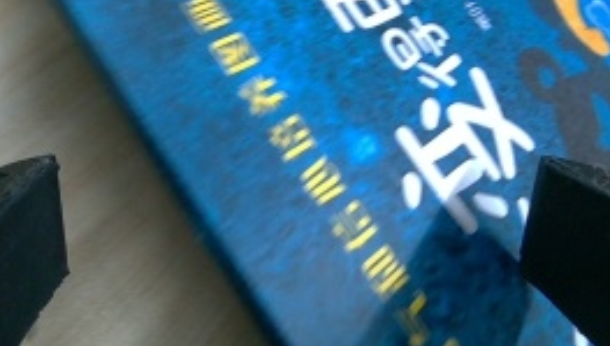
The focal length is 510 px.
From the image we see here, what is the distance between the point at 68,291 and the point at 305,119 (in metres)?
0.063

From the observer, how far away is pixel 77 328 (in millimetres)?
104

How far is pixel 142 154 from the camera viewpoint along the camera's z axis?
122 mm

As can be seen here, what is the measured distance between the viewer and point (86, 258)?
109 mm

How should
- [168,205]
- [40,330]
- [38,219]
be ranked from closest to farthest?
[38,219], [40,330], [168,205]

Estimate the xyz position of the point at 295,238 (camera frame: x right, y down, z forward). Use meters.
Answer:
(-0.002, 0.010, 0.083)

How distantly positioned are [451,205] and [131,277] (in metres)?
0.071

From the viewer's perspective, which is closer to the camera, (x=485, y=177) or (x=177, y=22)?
(x=177, y=22)

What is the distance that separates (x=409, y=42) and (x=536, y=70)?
46mm

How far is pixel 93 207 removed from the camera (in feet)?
0.369

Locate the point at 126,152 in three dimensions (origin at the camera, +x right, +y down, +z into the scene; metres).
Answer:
(-0.044, -0.005, 0.120)

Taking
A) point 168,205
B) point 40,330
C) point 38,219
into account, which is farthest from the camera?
point 168,205

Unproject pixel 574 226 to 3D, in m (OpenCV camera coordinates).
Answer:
(0.044, 0.009, 0.088)

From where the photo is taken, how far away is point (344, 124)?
0.315ft

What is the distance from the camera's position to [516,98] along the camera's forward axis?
0.420 ft

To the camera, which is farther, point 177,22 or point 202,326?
point 202,326

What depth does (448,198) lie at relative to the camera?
101mm

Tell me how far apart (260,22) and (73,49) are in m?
0.057

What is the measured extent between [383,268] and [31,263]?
0.057 meters

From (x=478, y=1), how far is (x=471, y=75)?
33 millimetres

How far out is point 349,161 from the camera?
9.3 centimetres

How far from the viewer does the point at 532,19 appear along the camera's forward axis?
6.06 inches
